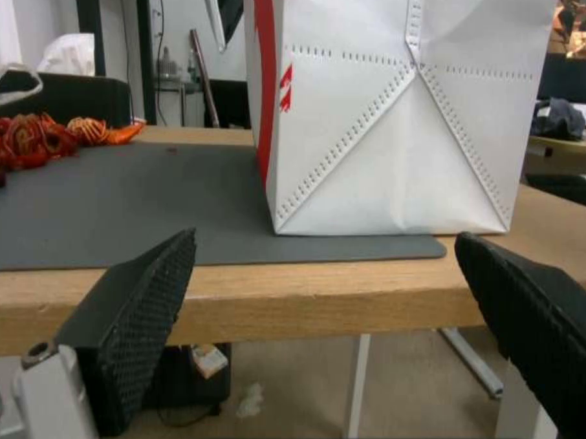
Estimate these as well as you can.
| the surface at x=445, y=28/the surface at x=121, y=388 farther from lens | the surface at x=445, y=28 |
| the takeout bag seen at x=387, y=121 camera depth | 0.221 m |
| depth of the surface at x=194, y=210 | 0.268 m |
